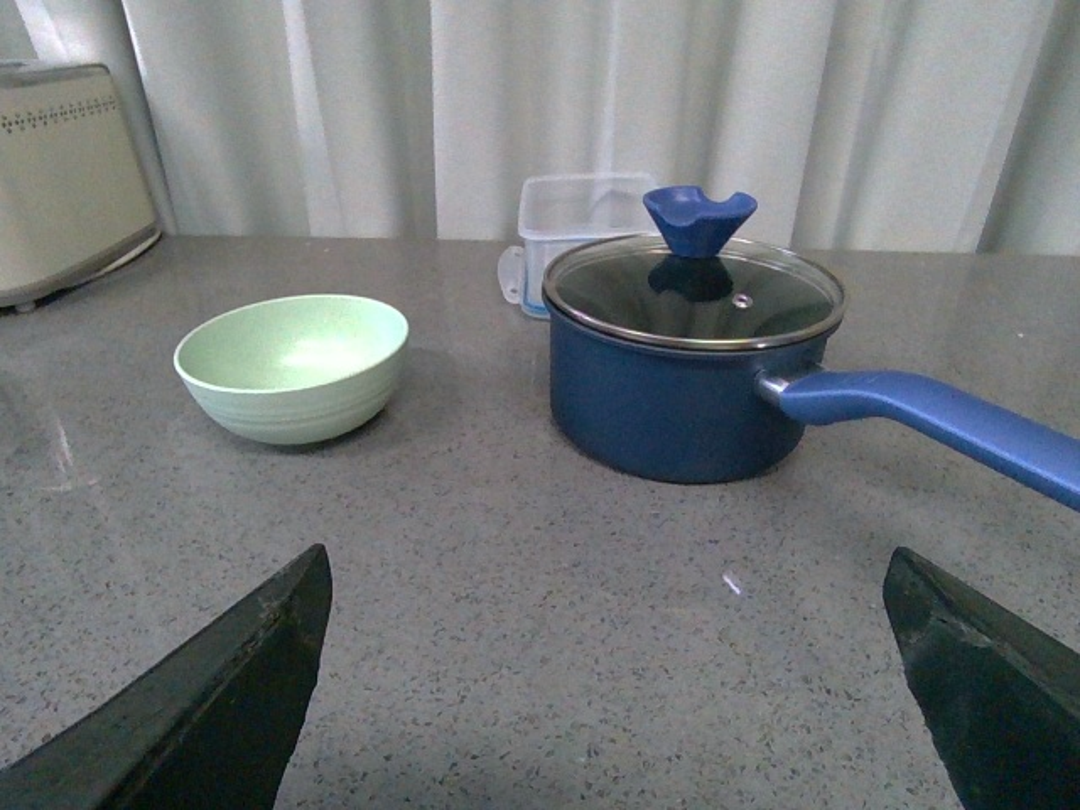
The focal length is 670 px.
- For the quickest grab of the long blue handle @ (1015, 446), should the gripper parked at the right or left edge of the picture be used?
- right
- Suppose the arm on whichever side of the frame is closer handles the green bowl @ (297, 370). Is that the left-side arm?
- yes
